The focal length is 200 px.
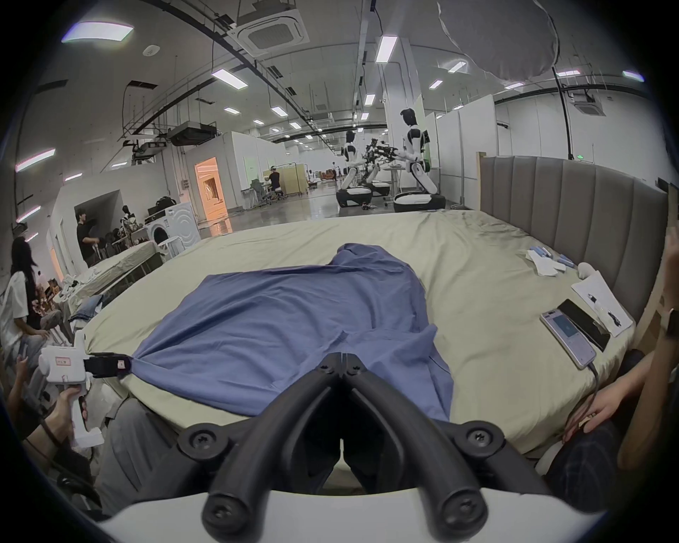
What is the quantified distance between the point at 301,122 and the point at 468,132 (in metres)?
7.147

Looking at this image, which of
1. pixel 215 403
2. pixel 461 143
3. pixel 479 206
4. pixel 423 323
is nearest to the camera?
pixel 215 403

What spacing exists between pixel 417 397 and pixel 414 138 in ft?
8.867

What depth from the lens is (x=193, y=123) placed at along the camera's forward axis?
4143mm

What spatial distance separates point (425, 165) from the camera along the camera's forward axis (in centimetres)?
234.0

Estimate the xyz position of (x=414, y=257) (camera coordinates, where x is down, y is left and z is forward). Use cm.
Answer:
(-4.0, -21.8, 55.5)

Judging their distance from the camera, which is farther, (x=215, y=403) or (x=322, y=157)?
(x=322, y=157)

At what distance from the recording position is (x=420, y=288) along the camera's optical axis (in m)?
0.396

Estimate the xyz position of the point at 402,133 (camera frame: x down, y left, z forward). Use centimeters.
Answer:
(-412.8, -191.2, 492.1)

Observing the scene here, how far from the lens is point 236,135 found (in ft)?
18.687

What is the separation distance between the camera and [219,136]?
5.481 m

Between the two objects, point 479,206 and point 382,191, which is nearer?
point 479,206

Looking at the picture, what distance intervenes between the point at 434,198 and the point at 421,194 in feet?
0.628

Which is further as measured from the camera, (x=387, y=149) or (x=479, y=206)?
(x=387, y=149)

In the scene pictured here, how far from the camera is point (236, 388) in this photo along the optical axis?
235 mm

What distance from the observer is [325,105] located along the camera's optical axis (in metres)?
6.639

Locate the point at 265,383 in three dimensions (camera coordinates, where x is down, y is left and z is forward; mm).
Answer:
(157, 103, 244)

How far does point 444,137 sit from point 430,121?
0.747 meters

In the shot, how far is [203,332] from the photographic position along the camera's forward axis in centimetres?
35.5

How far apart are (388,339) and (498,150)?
2924mm

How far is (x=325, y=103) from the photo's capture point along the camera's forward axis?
656.0 cm

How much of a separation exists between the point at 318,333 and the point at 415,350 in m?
0.162

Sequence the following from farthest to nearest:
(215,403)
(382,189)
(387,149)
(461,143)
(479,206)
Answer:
(382,189) > (461,143) > (387,149) > (479,206) > (215,403)
